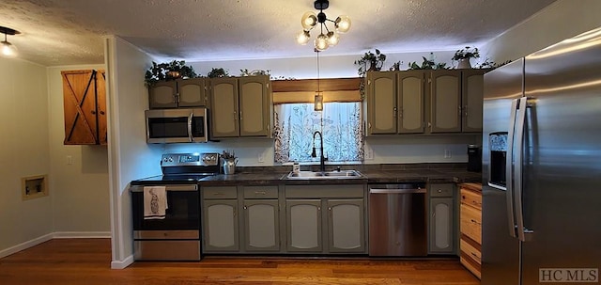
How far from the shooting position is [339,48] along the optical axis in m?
3.30

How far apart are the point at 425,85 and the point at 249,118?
2.01 metres

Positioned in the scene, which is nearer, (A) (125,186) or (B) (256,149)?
(A) (125,186)

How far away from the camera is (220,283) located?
2541 millimetres

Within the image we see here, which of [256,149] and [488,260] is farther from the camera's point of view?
[256,149]

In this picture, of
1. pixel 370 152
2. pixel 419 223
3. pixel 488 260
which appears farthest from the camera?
pixel 370 152

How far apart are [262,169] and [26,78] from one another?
316 centimetres

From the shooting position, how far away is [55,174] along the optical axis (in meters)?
3.84

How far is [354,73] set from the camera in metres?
3.55

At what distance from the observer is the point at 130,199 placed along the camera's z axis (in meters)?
2.99

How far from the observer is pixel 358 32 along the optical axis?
9.27 ft

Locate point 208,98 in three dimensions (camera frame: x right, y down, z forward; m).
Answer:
(-1.07, -0.51, 3.27)

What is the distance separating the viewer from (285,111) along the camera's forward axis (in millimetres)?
3547

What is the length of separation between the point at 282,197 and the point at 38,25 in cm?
270

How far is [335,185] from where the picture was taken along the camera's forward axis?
2.90m

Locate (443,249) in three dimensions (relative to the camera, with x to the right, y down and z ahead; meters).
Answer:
(1.45, 1.08, 2.86)

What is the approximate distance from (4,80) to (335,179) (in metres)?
3.97

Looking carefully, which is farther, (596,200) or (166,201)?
(166,201)

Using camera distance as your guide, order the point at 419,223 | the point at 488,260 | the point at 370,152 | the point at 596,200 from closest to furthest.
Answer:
the point at 596,200 → the point at 488,260 → the point at 419,223 → the point at 370,152

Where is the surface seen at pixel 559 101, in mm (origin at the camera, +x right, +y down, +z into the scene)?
(1130, -181, 1233)

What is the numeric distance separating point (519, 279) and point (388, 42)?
2.49 meters

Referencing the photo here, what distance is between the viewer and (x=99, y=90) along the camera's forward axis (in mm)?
3395

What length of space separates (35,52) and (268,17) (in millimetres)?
2856
